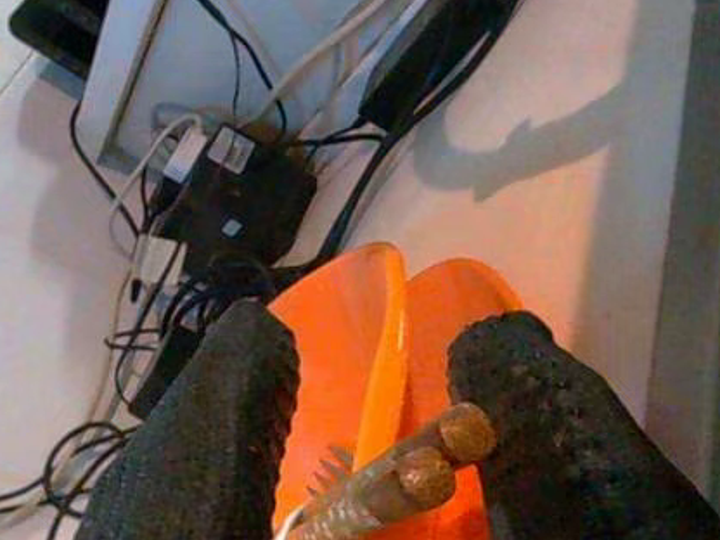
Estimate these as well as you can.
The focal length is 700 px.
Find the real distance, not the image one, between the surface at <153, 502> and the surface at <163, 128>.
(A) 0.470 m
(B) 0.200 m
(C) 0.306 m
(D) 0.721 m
D
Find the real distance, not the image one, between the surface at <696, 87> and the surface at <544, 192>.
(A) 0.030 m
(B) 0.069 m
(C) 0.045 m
B
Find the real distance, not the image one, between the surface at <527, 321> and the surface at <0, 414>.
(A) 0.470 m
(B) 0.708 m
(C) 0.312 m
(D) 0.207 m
B
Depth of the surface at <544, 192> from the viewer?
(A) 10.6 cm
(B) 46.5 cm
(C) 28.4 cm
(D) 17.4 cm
C
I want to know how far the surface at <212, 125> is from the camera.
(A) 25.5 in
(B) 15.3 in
A
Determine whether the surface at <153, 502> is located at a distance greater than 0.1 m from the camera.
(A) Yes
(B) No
B
